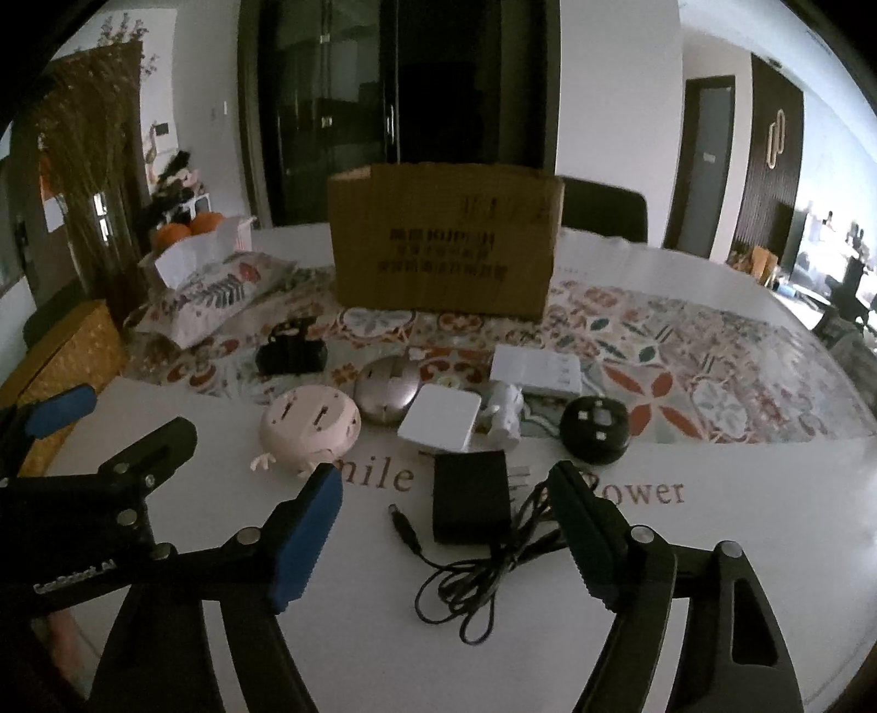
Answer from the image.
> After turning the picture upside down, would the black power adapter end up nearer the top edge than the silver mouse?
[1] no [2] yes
2
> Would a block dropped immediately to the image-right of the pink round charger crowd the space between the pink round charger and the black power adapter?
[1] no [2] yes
2
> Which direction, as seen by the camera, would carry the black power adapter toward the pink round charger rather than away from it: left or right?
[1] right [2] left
2
